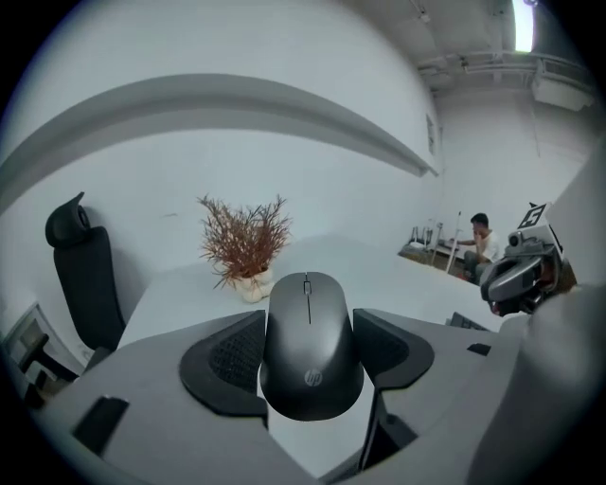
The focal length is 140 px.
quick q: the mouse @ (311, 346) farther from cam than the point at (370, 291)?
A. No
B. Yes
A
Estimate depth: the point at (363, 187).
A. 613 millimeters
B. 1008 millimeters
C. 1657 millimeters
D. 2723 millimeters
B
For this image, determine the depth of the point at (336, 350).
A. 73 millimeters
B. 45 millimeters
A
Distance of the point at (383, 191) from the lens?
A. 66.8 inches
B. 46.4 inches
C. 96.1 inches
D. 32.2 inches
B
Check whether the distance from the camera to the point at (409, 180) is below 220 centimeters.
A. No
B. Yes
B
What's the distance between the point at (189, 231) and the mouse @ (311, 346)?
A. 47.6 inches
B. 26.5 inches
B
